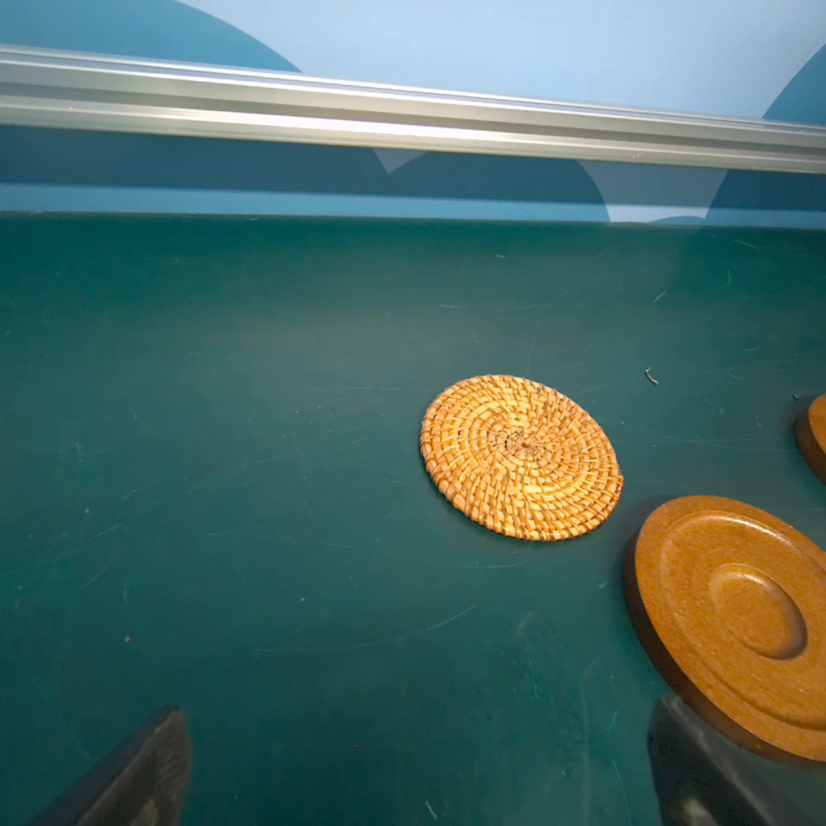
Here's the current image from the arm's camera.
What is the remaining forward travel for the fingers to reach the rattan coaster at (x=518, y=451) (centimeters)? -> 13.8 centimeters
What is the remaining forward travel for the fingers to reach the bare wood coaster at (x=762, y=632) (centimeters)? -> 6.7 centimeters
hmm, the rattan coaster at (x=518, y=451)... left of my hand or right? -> right
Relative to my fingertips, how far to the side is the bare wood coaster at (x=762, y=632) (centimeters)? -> 13.7 centimeters right
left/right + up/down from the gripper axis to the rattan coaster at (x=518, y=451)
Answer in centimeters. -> 4.9 centimeters right, 2.5 centimeters down
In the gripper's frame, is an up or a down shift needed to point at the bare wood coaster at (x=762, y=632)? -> down
